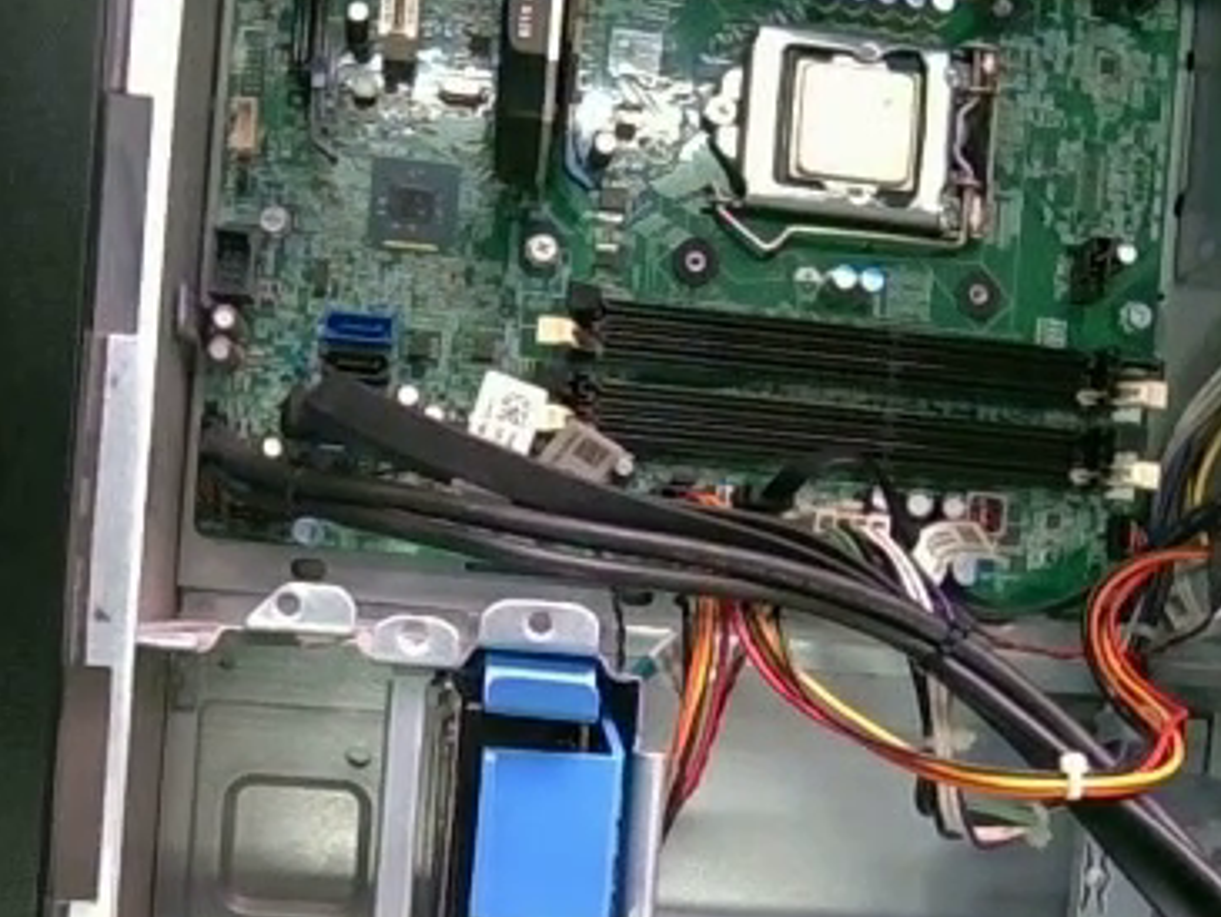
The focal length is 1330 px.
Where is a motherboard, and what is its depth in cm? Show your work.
Location: (694, 162)
Edge pixels: (220, 153), (1164, 224)
Size in pixels = sqrt((1164 - 220)^2 + (224 - 153)^2) = 947 px
Physical size: about 24.6 cm
Distance from the camera = focal length * physical size / size in pixels = 1330 * 24.6 / 947 = 34.5 cm
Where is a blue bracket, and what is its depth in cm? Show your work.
Location: (546, 804)
Edge pixels: (479, 790), (622, 798)
Size in pixels = sqrt((622 - 479)^2 + (798 - 790)^2) = 143 px
Physical size: about 2.1 cm
Distance from the camera = focal length * physical size / size in pixels = 1330 * 2.1 / 143 = 19.5 cm
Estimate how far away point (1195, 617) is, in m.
0.34
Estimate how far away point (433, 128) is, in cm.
32.8
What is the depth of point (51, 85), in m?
0.17
